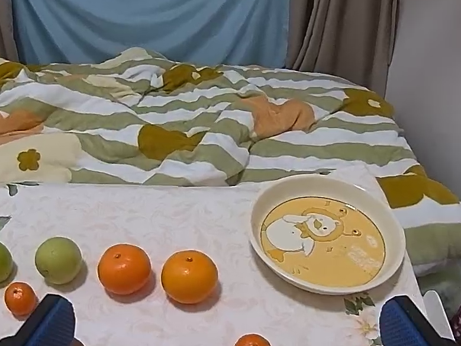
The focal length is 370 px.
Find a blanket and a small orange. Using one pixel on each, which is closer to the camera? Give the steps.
Blanket: at (64, 114), depth ≈ 101.1 cm
Small orange: at (123, 269), depth ≈ 36.2 cm
Comparison: 36.2 < 101.1
Closer: small orange
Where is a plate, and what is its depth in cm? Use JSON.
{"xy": [321, 245], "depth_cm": 43.9}
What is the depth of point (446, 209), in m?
0.628
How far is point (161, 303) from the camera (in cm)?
37.7
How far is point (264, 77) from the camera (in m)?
1.314
